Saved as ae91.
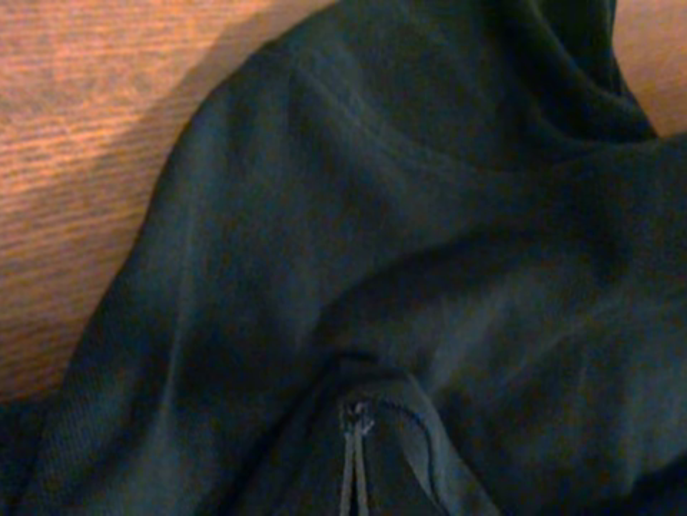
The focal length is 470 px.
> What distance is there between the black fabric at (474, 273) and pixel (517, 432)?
Somewhere around 65 mm.
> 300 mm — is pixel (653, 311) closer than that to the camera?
Yep
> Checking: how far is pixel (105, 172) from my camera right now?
It's 127 mm away.
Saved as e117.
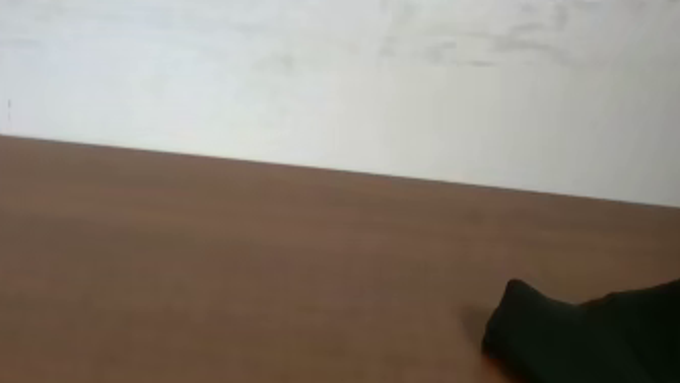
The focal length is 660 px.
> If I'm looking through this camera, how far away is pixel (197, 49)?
About 604 mm from the camera.
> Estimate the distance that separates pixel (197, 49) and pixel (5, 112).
Looks like 208 mm.
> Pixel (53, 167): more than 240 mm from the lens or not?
Yep
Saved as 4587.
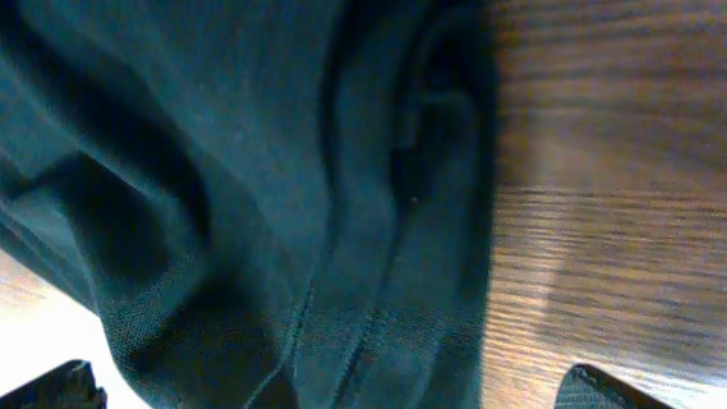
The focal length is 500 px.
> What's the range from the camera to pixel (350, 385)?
Maybe 125 mm.
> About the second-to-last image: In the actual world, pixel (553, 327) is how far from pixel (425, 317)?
I'd say 82 mm.
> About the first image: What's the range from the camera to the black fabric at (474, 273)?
It's roughly 158 mm from the lens.
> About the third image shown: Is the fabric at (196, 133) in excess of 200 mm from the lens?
Nope
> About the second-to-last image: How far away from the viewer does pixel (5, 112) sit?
It's 639 mm away.
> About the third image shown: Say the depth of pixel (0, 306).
292 mm from the camera.
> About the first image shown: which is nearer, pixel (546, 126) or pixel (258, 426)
Pixel (258, 426) is nearer the lens.
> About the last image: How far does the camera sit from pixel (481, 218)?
103 mm from the camera.
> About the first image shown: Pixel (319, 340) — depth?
Pixel (319, 340) sits about 141 mm away.
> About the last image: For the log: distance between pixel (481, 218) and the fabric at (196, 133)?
Approximately 71 mm.
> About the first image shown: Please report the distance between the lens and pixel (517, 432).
That's 171 mm.
